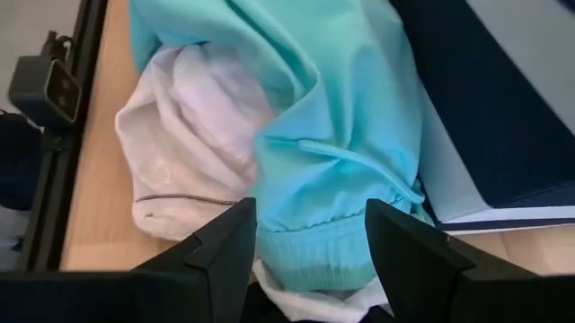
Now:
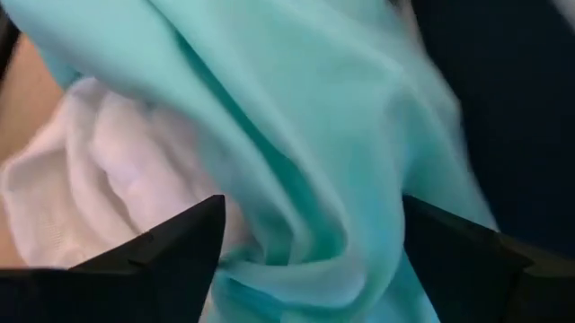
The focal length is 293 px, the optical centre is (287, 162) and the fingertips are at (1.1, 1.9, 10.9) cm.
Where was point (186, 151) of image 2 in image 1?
[231, 81]
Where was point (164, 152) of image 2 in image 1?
[219, 84]
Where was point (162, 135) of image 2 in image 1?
[216, 74]
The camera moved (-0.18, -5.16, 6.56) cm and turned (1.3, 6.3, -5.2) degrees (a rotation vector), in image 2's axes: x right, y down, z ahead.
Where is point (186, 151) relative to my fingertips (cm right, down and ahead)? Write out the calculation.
Match in image 1: (231, 81)
Lens distortion: small
Corrected for the turn = (231, 81) rotated by (-1.3, -6.3, 5.2) degrees = (205, 80)
Shift in y = 80 - 151 = -71 px
Pixels from centre = 80 - 162 = -82 px
Depth = (focal length × move down - pixels from centre × move ahead) / shift = (293 × (-5.16) - (-82) × 6.56) / (-71) = (-1511.88 - (-537.92)) / (-71) = -973.96 / (-71) = 13.7 cm
Right of the camera = (x - centre x) × depth / focal length = (186 - 287) × 13.7 / 293 = -4.7 cm
Down from the camera = (y - centre y) × depth / focal length = (151 - 162) × 13.7 / 293 = -0.5 cm
Offset = (right, down, depth) - fingertips = (-4.7, -0.5, 13.7) - (1.1, 1.9, 10.9) = (-5.8, -2.4, 2.8) cm
Between the fingers? no
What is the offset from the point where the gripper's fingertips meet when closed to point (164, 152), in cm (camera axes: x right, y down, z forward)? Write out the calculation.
Match in image 1: (219, 84)
Lens distortion: small
Corrected for the turn = (219, 84) rotated by (-1.3, -6.3, 5.2) degrees = (192, 81)
Shift in y = 81 - 152 = -71 px
Pixels from centre = 81 - 162 = -81 px
Depth = (focal length × move down - pixels from centre × move ahead) / shift = (293 × (-5.16) - (-81) × 6.56) / (-71) = (-1511.88 - (-531.36)) / (-71) = -980.52 / (-71) = 13.8 cm
Right of the camera = (x - centre x) × depth / focal length = (164 - 287) × 13.8 / 293 = -5.8 cm
Down from the camera = (y - centre y) × depth / focal length = (152 - 162) × 13.8 / 293 = -0.5 cm
Offset = (right, down, depth) - fingertips = (-5.8, -0.5, 13.8) - (1.1, 1.9, 10.9) = (-6.9, -2.4, 2.9) cm
Between the fingers? no
